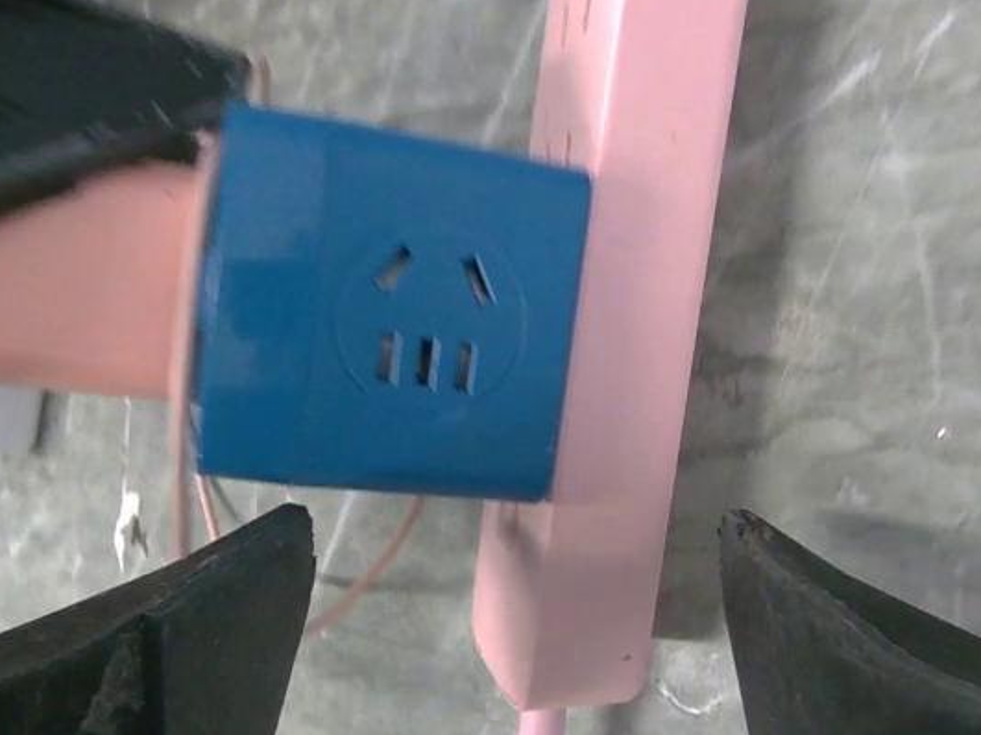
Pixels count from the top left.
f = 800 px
Prompt: Suppose a robot must pull the pink power strip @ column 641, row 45, not push it, so it lines up with the image centre. Which side of the pink power strip should the gripper hold, right or left?
1) left
2) right
Response: 1) left

Prompt: If a grasp were aimed at the exact centre of this view, on which side of the pink power strip would the gripper close, right or left?
1) right
2) left
Response: 2) left

